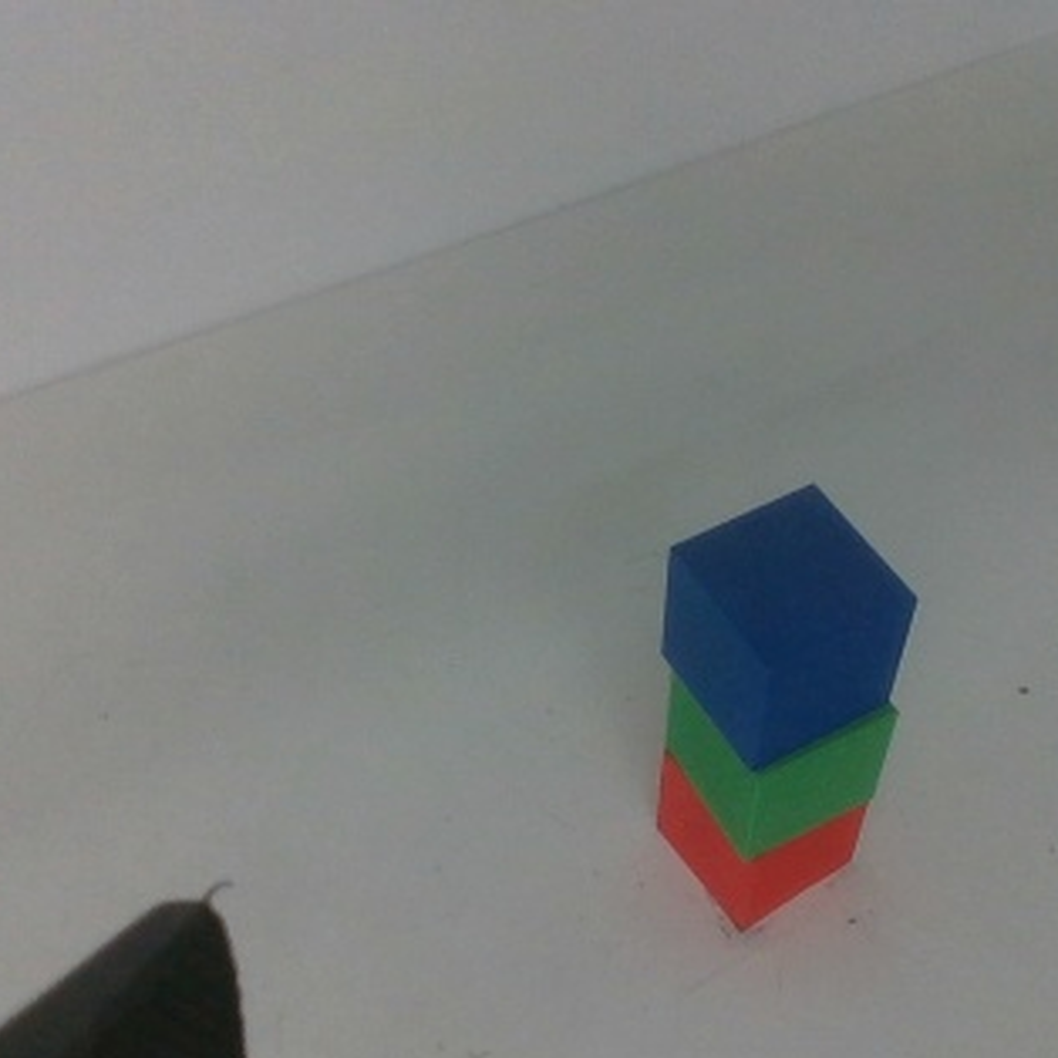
The blue cube — how wide is it in reality (centimeters)? Number only.
=> 7.0
How far away does the blue cube sit from the point where this was shot (centimeters)? Number only.
=> 40.9
